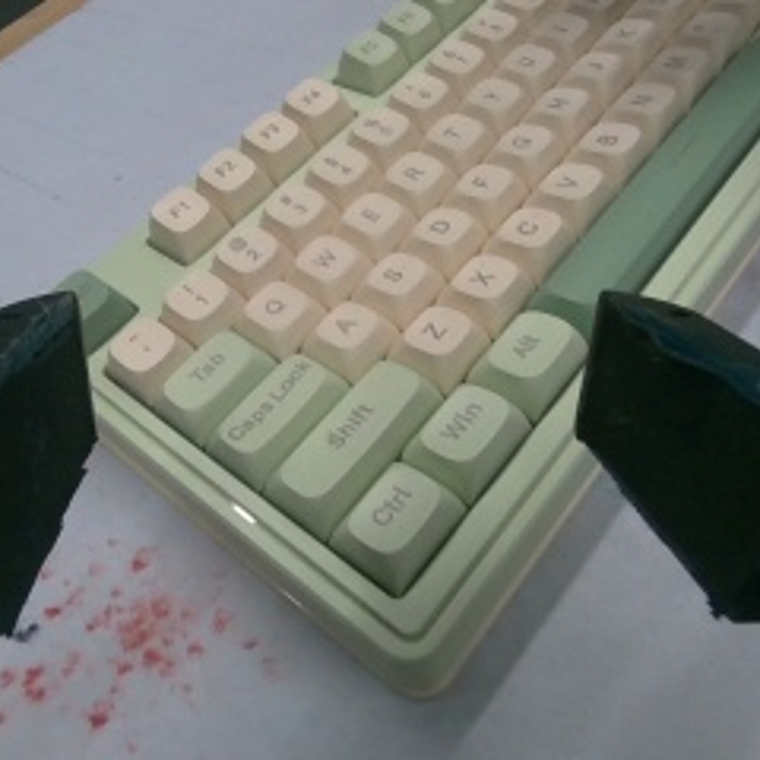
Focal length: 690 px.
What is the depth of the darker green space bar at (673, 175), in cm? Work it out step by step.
Real size ≈ 1.8 cm
Endpoints: (650, 156), (705, 203)
Apparent size = sqrt((705 - 650)^2 + (203 - 156)^2) = 72 px
Depth = focal length * real size / apparent size = 690 * 1.8 / 72 = 17.2 cm
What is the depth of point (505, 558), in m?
0.132
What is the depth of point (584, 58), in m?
0.201
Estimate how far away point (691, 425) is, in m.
0.083
